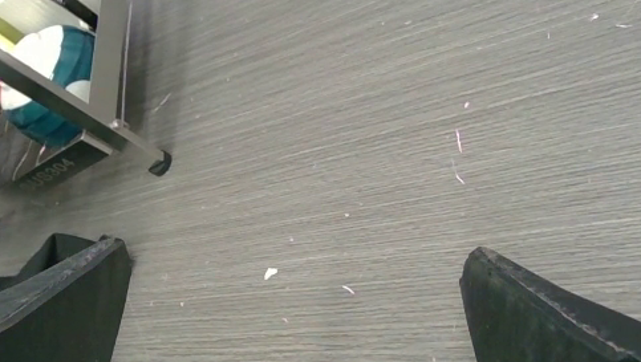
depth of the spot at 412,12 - 422 millimeters.
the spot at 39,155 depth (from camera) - 541 millimeters.
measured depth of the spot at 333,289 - 361 millimeters.
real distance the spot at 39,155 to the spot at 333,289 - 344 millimeters.
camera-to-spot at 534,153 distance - 326 millimeters.
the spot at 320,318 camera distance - 357 millimeters.
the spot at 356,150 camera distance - 397 millimeters.
